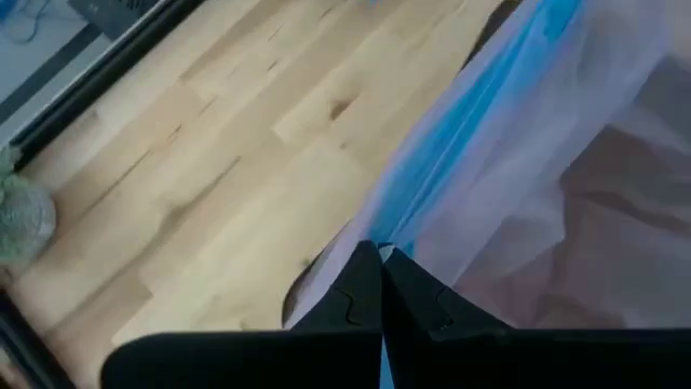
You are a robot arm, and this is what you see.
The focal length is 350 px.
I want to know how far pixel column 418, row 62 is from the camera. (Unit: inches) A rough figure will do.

16in

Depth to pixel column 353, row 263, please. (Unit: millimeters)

87mm

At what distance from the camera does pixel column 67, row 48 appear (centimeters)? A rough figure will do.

133cm

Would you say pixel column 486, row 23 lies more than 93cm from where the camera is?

no

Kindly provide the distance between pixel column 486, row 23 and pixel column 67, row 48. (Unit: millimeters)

1587mm

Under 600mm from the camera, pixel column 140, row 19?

yes

